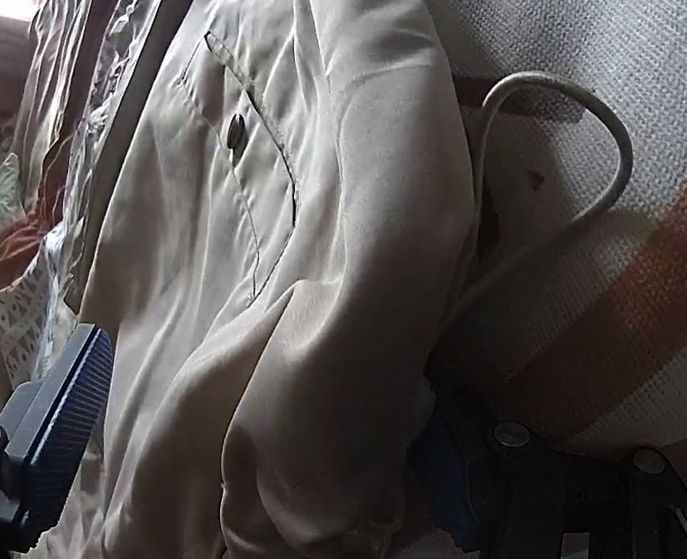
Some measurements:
The 3D distance between the spot at (586, 461) and the spot at (645, 363) comes to 22 mm.
The camera's distance to the spot at (170, 71) is greater than its distance to the spot at (238, 181) by 68 mm.
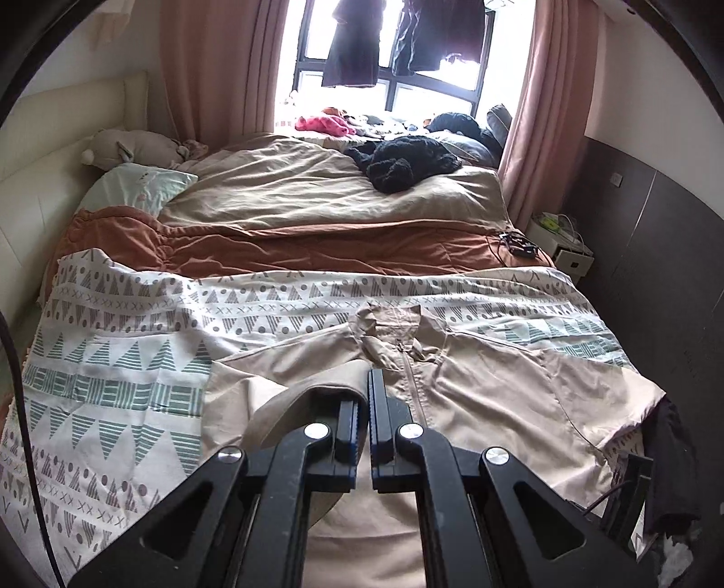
The 3D distance between the spot at (315, 146) and the spot at (529, 222) comes to 1274 mm.
The camera's distance to the spot at (157, 384) is greater than its distance to the spot at (167, 457) by 75 mm.
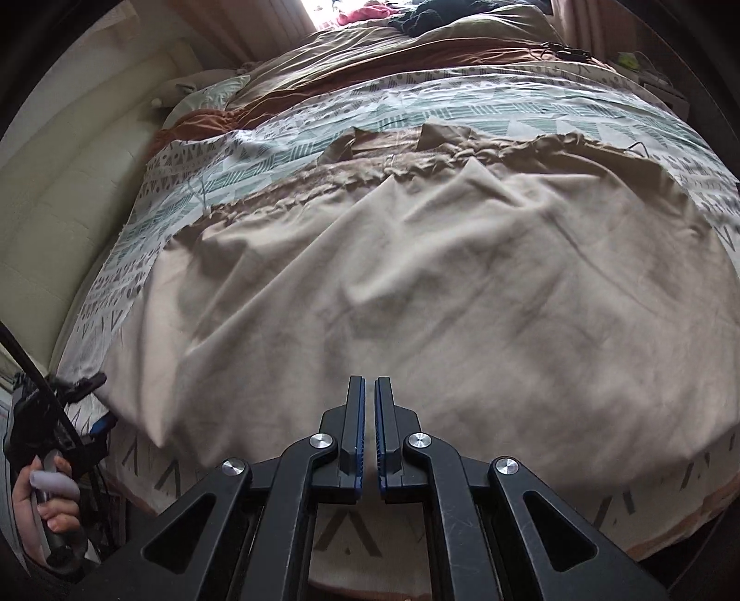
The 3D distance between the spot at (390, 444) and the spot at (283, 531) comes to 43 mm.
The camera's distance to the spot at (216, 131) is greater than its distance to the spot at (390, 444) by 634 mm.
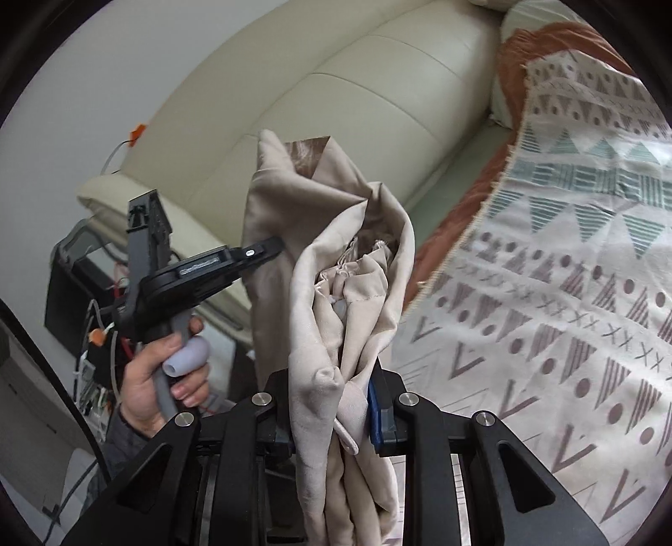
The 3D distance between the spot at (261, 437) and the spot at (518, 432) comes to 190 mm.
The camera's distance to the spot at (400, 360) is greater than its distance to the spot at (386, 474) by 218 mm.
